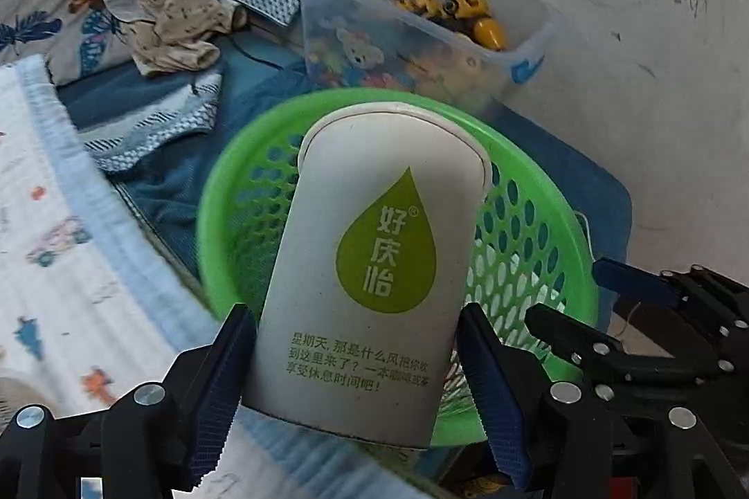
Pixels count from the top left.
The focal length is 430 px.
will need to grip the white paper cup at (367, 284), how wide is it Best guess: 5 cm.
